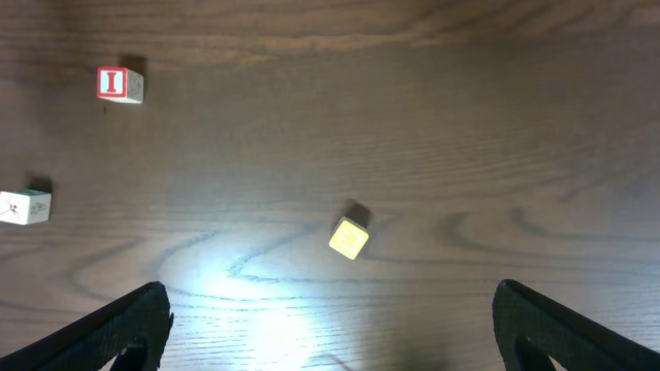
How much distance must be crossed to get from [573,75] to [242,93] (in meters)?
0.351

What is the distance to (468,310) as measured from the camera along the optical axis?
1.200 ft

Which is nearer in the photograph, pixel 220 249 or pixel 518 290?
pixel 518 290

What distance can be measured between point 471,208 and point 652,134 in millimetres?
204

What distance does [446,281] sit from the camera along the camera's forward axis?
364mm

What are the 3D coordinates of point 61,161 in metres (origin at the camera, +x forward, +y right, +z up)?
(0.366, -0.293, 0.025)

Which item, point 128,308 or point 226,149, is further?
point 226,149

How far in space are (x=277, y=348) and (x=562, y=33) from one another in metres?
0.456

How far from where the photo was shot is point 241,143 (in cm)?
36.1

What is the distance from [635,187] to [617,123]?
0.235ft

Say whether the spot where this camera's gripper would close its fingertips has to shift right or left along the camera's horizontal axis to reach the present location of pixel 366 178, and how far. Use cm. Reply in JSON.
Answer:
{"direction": "right", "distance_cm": 4.3}

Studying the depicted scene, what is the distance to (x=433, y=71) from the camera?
0.352m

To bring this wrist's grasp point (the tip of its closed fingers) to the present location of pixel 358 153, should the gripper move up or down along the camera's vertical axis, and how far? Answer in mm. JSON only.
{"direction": "up", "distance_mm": 68}

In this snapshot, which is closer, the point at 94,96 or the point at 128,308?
the point at 128,308

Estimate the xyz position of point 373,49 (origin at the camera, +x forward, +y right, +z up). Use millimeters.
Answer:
(352, 50, 141)

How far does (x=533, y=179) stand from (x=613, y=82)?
130 mm

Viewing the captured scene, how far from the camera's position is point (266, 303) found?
0.370 metres

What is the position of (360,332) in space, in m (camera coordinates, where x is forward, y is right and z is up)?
(0.369, 0.037, -0.164)

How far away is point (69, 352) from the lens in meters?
0.061

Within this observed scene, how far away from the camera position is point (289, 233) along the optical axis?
1.197ft

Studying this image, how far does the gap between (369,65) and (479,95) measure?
120 mm

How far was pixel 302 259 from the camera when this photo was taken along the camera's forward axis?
366 mm

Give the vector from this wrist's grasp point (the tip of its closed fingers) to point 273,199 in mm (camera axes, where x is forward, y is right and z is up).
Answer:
(268, -57, 18)

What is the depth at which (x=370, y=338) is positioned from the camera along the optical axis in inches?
14.54

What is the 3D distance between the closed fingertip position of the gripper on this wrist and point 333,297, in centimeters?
28.7
